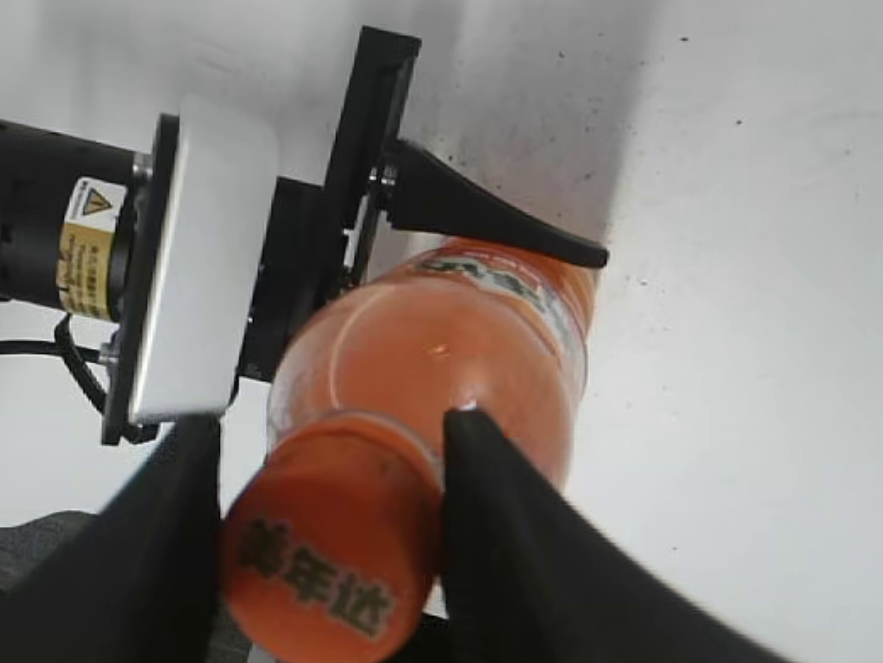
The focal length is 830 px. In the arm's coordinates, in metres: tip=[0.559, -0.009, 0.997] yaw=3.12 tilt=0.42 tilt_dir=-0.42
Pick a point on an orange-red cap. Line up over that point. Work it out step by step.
Orange-red cap: at (329, 560)
Spot straight below the gripper: (336, 473)
Gap right in the picture ~ 0.005 m
Gap up in the picture ~ -0.004 m
Picture right, in the arm's axes = (cos(yaw), sin(yaw)) = (cos(3.12), sin(3.12)) = (-1.000, 0.022)
Picture up, in the arm's axes = (-sin(yaw), cos(yaw)) = (-0.022, -1.000)
Move = gap right * picture right + gap up * picture up = 0.005 * (-1.000, 0.022) + (-0.004) * (-0.022, -1.000) = (-0.005, 0.004) m
New position = tip + move = (0.559, -0.009) + (-0.005, 0.004) = (0.554, -0.005) m
Length of the move = sqrt((-0.005)**2 + 0.004**2) = 0.006 m
Already lined up (within 0.02 m)? 0.006 < 0.02, so yes
